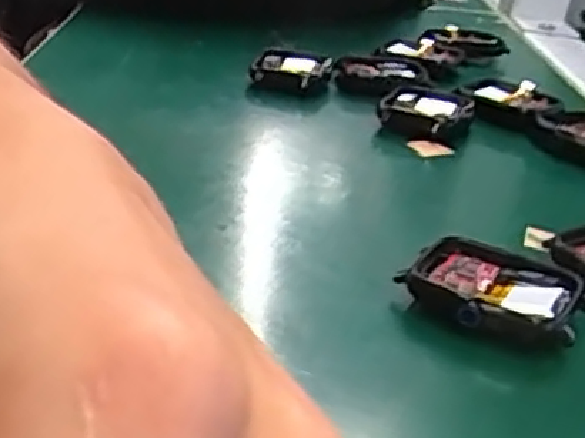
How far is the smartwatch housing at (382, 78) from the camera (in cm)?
43.2
